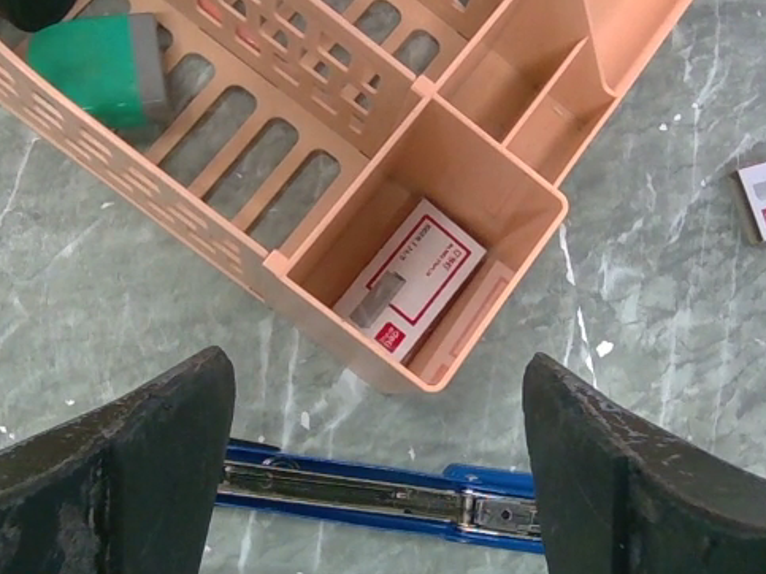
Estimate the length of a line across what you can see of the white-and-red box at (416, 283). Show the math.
True span ≈ 3.8 cm
Endpoints: (377, 252), (445, 307)
Span in the image = √((445 - 377)² + (307 - 252)²) = 87 px
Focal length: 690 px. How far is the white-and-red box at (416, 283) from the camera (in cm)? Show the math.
Distance from the camera = focal length · true span / span in the image = 690 · 3.8 / 87 = 30.1 cm
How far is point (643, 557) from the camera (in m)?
0.075
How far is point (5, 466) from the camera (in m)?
0.082
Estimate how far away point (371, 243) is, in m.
0.305
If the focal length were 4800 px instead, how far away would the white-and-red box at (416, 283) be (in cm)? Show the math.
Distance from the camera = focal length · true span / span in the image = 4800 · 3.8 / 87 = 209.7 cm
